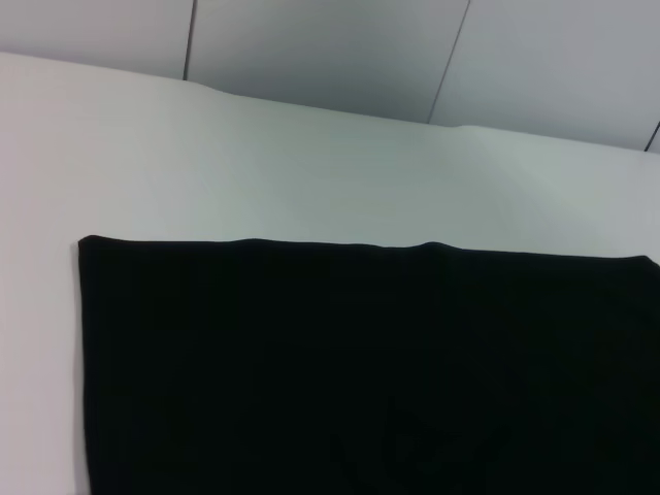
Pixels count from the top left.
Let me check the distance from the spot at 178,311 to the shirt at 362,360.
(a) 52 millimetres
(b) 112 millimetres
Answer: (b)
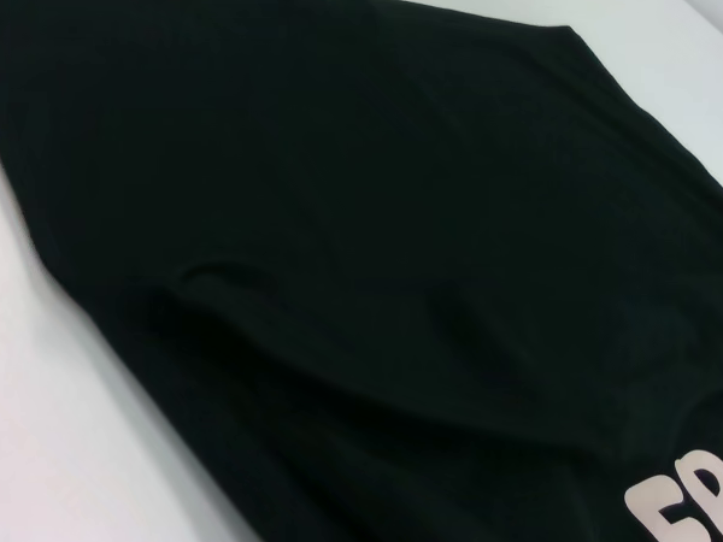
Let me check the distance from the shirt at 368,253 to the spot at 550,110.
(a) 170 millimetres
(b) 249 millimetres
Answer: (b)
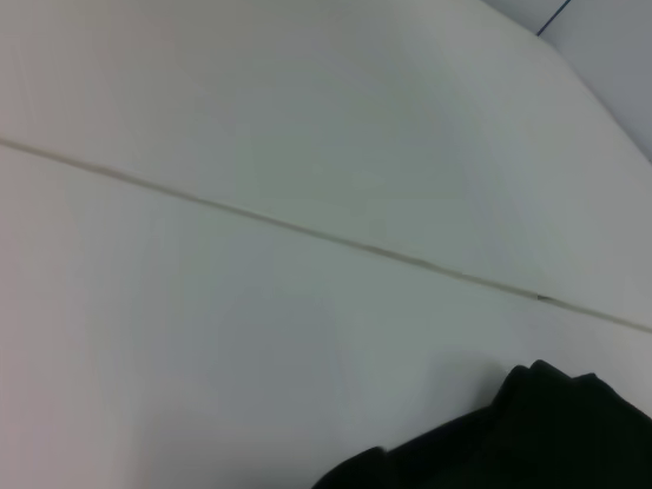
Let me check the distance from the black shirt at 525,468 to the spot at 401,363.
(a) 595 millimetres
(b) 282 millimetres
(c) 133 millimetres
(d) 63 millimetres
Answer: (d)
